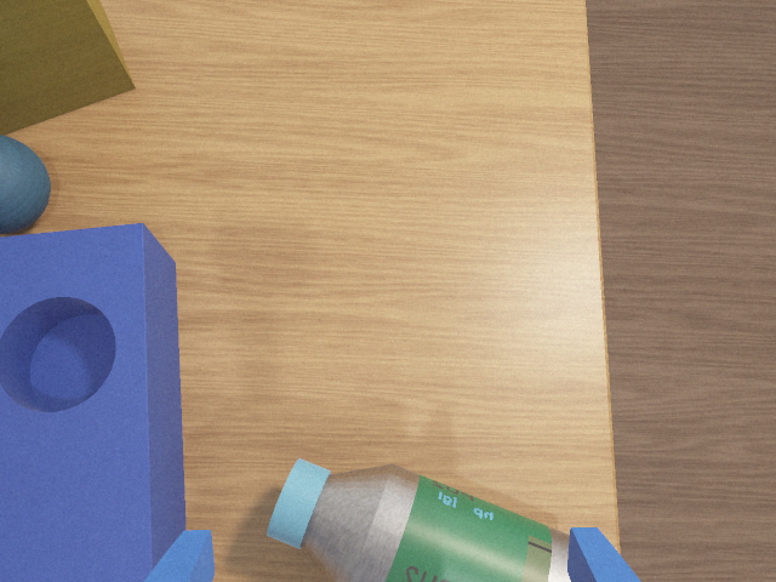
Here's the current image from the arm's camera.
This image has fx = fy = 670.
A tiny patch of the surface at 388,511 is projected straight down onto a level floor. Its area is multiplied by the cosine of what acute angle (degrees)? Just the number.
22
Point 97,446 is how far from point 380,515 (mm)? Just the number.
102
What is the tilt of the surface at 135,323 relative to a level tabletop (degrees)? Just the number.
0
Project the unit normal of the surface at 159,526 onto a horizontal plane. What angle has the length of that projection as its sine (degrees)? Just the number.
90
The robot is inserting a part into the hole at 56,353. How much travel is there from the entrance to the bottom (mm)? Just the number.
26
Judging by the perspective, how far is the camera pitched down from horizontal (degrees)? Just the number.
73
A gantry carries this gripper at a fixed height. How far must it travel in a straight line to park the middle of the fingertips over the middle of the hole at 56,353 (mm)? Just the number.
133
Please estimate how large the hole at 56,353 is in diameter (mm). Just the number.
43
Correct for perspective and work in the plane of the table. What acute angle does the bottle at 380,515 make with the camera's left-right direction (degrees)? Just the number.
21
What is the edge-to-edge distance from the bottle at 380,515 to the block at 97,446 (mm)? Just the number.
36
